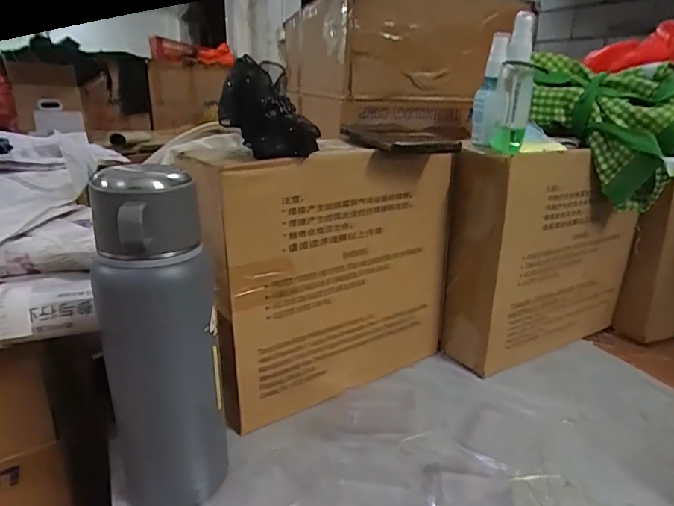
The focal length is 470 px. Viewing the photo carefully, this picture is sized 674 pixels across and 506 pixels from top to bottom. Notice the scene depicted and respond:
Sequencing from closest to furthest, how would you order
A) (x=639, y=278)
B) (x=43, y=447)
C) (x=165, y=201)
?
(x=165, y=201) → (x=43, y=447) → (x=639, y=278)

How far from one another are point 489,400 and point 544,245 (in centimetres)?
19.5

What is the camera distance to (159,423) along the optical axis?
437 mm

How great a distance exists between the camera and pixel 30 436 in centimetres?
47.5

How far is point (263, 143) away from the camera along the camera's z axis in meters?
0.403

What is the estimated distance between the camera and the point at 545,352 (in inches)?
24.48

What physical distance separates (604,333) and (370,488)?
0.484m

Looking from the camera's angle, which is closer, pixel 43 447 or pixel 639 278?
pixel 43 447

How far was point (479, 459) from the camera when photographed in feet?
1.477

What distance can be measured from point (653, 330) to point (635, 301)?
2.03 inches

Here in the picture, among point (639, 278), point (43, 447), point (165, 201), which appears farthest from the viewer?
point (639, 278)

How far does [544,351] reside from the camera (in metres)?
0.623

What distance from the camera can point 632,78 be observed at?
539 millimetres

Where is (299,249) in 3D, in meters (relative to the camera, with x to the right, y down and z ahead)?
(-0.036, -0.003, 0.459)

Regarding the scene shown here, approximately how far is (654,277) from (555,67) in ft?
1.059

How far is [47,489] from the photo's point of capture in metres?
0.501

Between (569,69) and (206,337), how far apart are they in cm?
54.3

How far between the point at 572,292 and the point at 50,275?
0.601m

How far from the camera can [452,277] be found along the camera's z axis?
0.590m

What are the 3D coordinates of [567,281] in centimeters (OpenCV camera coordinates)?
(30.6, 3.8, 60.6)

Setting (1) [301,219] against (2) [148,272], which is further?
(1) [301,219]

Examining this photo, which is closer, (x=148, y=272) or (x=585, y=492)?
(x=148, y=272)

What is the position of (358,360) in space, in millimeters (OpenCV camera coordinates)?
(25, 124, 546)
